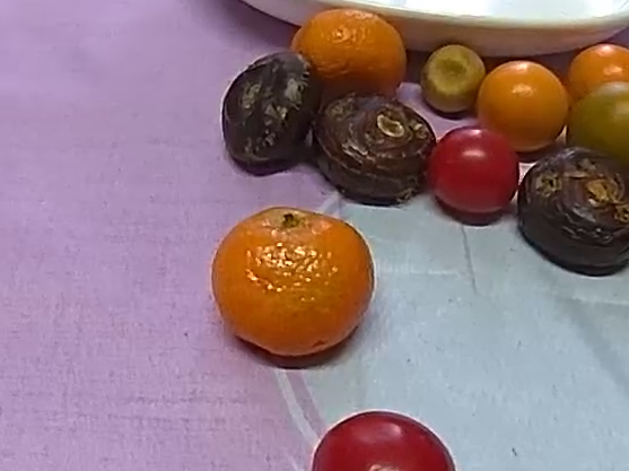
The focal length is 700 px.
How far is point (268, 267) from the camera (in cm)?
17.0
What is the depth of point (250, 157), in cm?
23.2
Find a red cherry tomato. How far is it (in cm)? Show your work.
Position in the image: (470, 165)
Edges: (429, 160), (519, 182)
Size in the image = √((519 - 429)² + (182 - 160)²) = 93 px
True size ≈ 3.0 cm
Distance = focal length · true size / size in the image = 700 · 3.0 / 93 = 22.6 cm
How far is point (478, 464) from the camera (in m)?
0.17
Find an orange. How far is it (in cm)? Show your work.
Position in the image: (295, 272)
Edges: (211, 282), (373, 282)
Size in the image = 373 - 211 = 162 px
True size ≈ 4.2 cm
Distance = focal length · true size / size in the image = 700 · 4.2 / 162 = 18.1 cm
